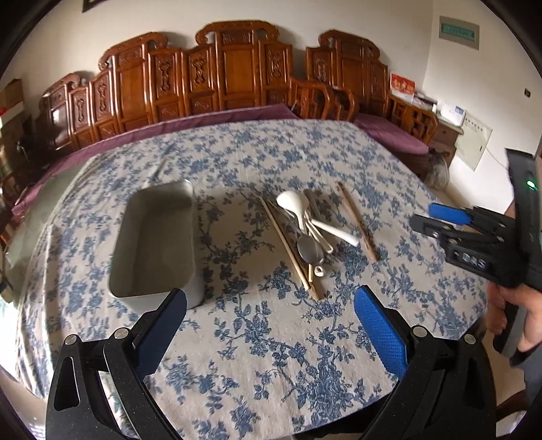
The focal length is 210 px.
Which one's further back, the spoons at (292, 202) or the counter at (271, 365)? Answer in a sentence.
For the spoons at (292, 202) versus the counter at (271, 365), the deeper object is the spoons.
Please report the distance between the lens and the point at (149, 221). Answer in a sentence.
The point at (149, 221) lies at roughly 33.1 centimeters from the camera.
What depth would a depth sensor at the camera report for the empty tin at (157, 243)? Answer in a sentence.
The estimated depth of the empty tin at (157, 243) from the camera is 30.1 centimeters.
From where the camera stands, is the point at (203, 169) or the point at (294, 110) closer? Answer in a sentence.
Of the point at (203, 169) and the point at (294, 110), the lower depth value goes to the point at (203, 169).
